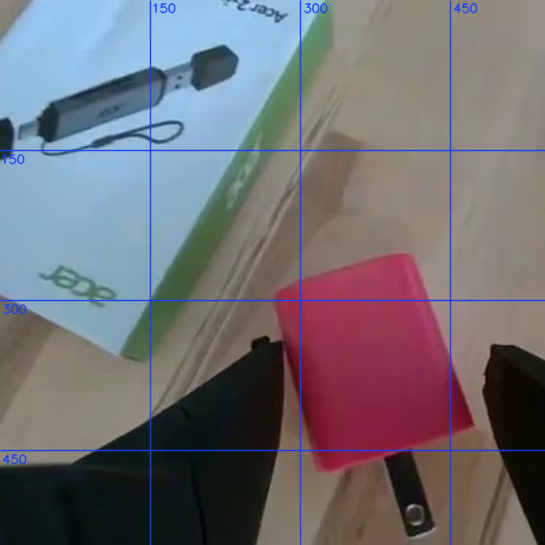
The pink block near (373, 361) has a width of 3.2 cm.
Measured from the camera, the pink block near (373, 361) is 9.9 cm away.
